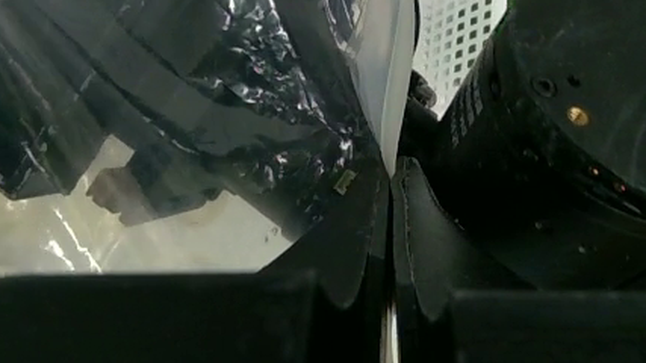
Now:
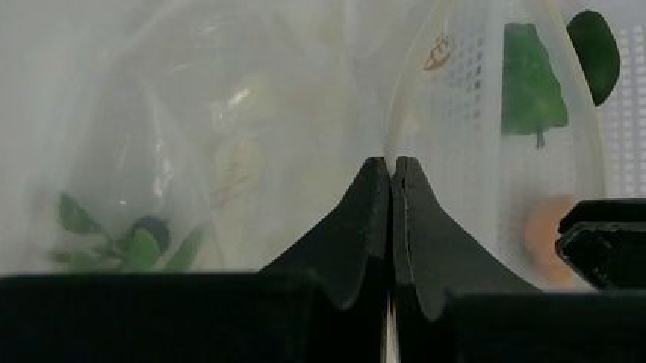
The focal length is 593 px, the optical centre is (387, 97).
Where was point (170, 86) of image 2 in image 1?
hidden
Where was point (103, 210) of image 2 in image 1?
hidden
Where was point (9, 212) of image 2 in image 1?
out of view
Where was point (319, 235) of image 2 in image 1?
on the gripper
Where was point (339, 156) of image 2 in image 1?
hidden
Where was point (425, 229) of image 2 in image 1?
on the gripper
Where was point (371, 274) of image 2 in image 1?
on the gripper
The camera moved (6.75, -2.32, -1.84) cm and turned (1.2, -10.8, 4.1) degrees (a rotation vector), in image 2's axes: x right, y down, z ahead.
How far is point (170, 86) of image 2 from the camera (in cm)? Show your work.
Same point in image 1: hidden, so can't triangulate
Depth ≈ 35.1 cm
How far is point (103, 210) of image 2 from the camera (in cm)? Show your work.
Same point in image 1: hidden, so can't triangulate
Depth ≈ 31.6 cm
